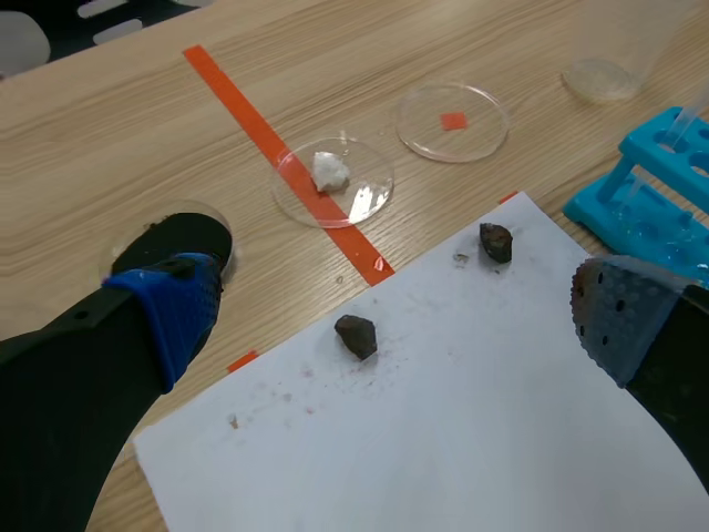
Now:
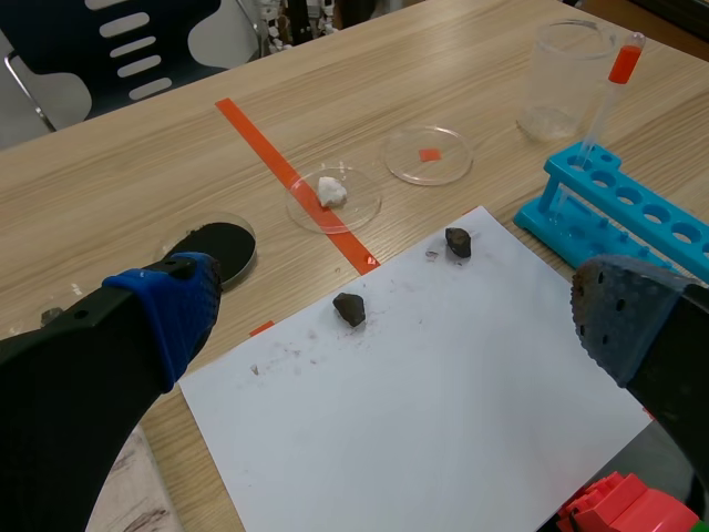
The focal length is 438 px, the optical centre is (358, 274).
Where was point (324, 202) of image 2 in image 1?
[320, 185]
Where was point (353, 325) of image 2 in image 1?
[362, 357]
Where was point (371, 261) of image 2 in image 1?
[383, 266]
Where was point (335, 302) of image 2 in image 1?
[337, 327]
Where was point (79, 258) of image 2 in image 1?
[5, 261]
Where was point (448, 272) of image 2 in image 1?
[482, 282]
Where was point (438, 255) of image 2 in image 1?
[469, 259]
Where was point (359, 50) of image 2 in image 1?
out of view
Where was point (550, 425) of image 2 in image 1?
[624, 502]
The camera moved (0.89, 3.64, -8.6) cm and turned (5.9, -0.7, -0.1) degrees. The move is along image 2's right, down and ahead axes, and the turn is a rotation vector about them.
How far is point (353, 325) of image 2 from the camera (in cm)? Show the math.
Same point in image 1: (362, 357)
Lens distortion: small
Without the rotation = (362, 357) rotated by (-5.9, 0.7, 0.1) degrees = (367, 405)
Disparity in y = 405 − 325 = 80 px
Pixels from centre = 405 − 274 = 131 px
Depth = (focal length × move down − pixels from centre × move ahead) / disparity = (438 × 3.64 − 131 × (-8.6)) / 80 = (1594.32 − (-1126.6)) / 80 = 2720.92 / 80 = 34.0 cm
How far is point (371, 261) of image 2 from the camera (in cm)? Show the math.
Same point in image 1: (383, 266)
Lens distortion: small
Without the rotation = (383, 266) rotated by (-5.9, 0.7, 0.1) degrees = (388, 311)
Disparity in y = 311 − 261 = 50 px
Pixels from centre = 311 − 274 = 37 px
Depth = (focal length × move down − pixels from centre × move ahead) / disparity = (438 × 3.64 − 37 × (-8.6)) / 50 = (1594.32 − (-318.2)) / 50 = 1912.52 / 50 = 38.3 cm
